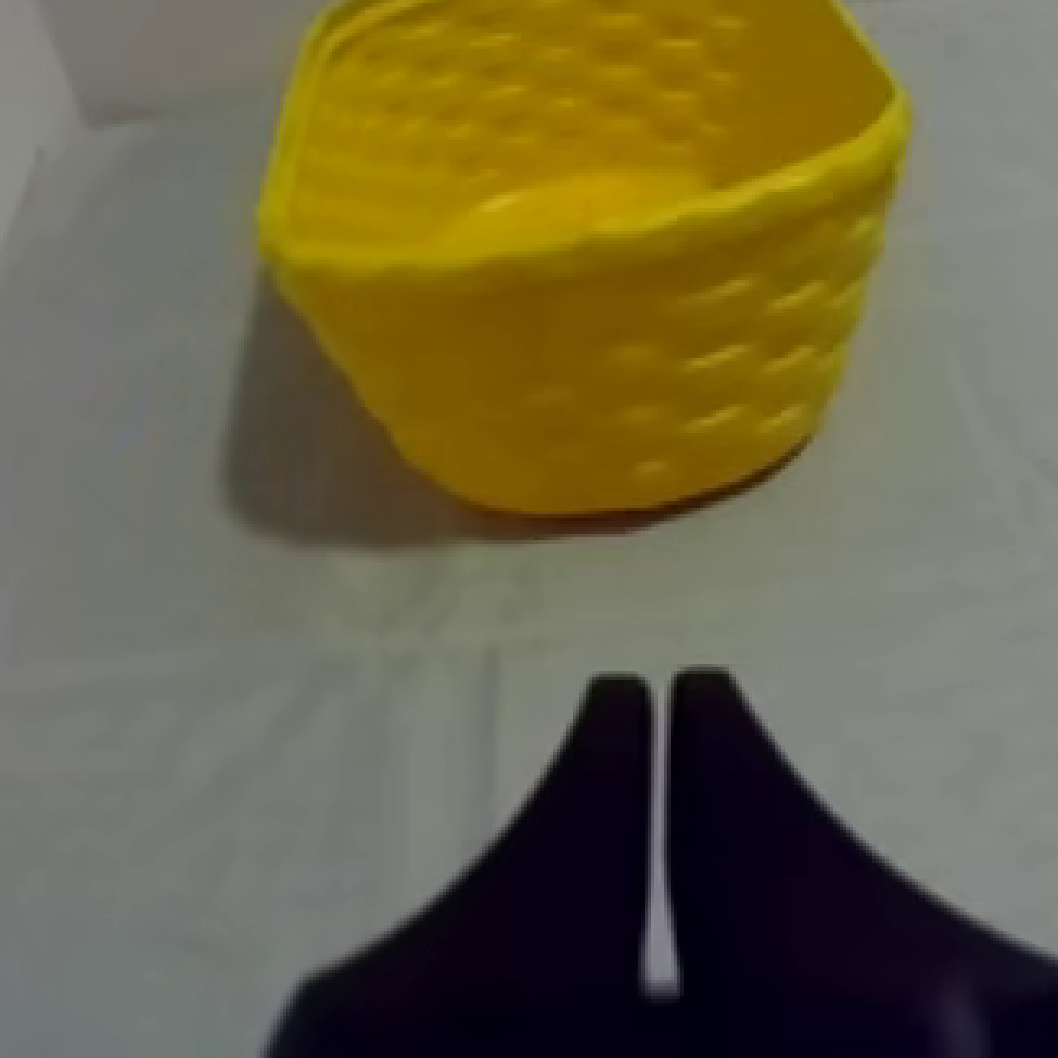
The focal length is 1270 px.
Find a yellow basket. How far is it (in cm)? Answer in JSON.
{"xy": [590, 141], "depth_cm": 53.8}
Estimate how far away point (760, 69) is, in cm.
48.8
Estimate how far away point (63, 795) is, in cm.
34.7
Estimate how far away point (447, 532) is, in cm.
40.7
